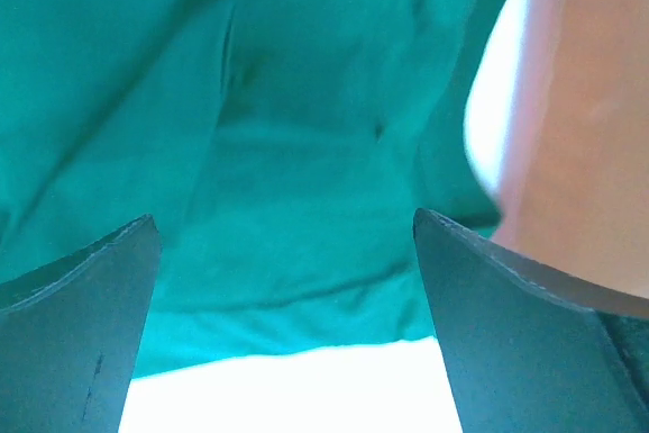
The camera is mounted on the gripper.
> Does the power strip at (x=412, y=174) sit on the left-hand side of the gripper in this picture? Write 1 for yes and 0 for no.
I can't answer that: there isn't a power strip in the photo.
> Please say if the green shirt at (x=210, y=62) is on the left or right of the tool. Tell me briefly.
left
